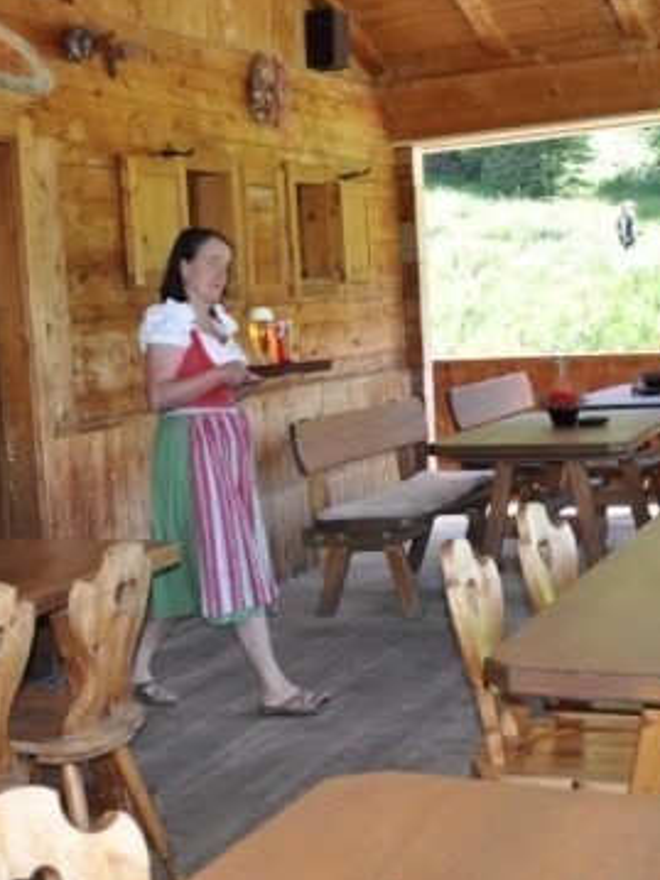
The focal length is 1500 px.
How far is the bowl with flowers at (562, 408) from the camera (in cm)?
706.6
